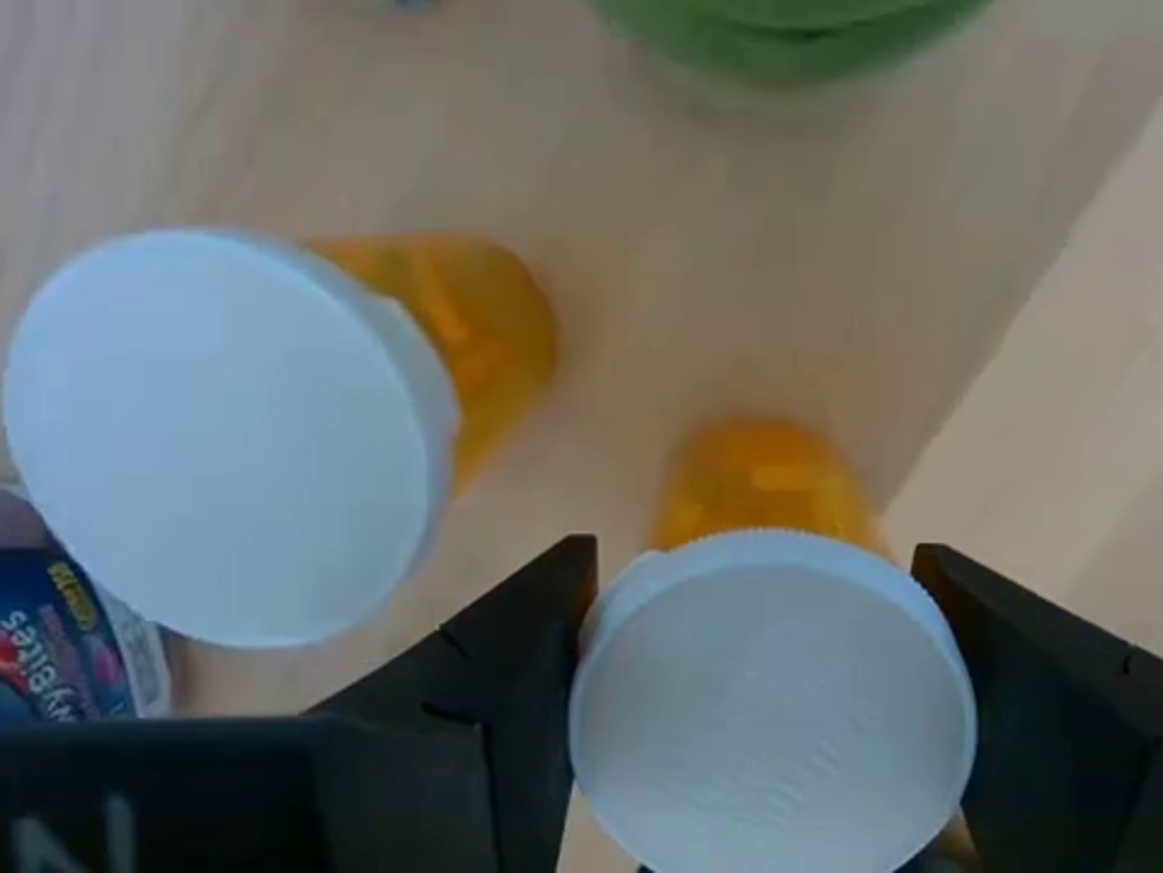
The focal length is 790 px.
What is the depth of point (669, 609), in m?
0.078
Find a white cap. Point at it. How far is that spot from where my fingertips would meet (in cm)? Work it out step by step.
Where the fingertips would meet: pixel (767, 579), depth ≈ 11.0 cm
White cap: pixel (233, 413), depth ≈ 8.2 cm
Forward = object depth - fingertip depth = 8.2 - 11.0 = -2.8 cm
Right of the fingertips ≈ -5.9 cm
Down from the fingertips ≈ -2.2 cm
Straight-line distance = √(forward² + right² + down²) = √((-2.8)² + (-5.9)² + (-2.2)²) = 6.9 cm
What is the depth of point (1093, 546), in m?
0.300
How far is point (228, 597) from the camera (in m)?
0.084
